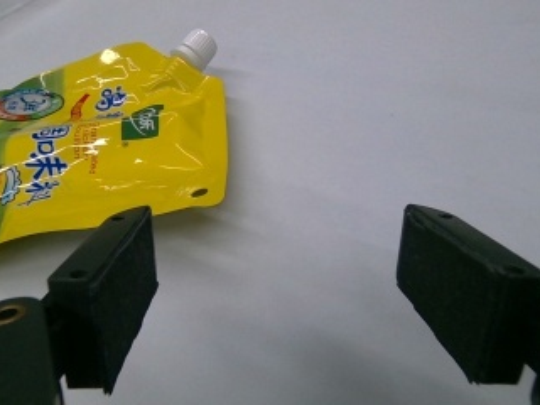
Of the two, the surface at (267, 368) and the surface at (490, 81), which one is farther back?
surface at (490, 81)
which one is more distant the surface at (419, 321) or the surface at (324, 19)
surface at (324, 19)
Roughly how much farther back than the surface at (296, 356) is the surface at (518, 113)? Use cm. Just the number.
7.1
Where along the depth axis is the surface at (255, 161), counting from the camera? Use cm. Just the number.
19.7
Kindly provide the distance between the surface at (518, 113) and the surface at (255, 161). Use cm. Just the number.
14.5
